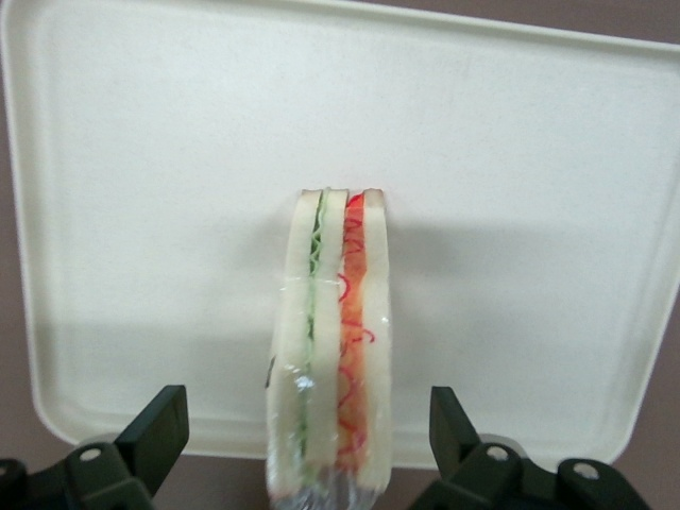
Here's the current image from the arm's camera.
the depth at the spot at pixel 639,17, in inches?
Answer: About 8.3 inches.
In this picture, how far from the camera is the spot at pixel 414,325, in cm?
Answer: Roughly 25.3 centimeters from the viewpoint.
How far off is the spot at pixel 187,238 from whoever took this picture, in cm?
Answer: The camera is 23.6 centimeters from the spot at pixel 187,238.
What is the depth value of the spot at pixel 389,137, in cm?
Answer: The depth is 22.5 centimeters.
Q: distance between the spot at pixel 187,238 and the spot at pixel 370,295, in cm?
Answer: Looks like 11.6 centimeters.
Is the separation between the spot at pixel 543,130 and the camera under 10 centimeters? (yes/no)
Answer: No.
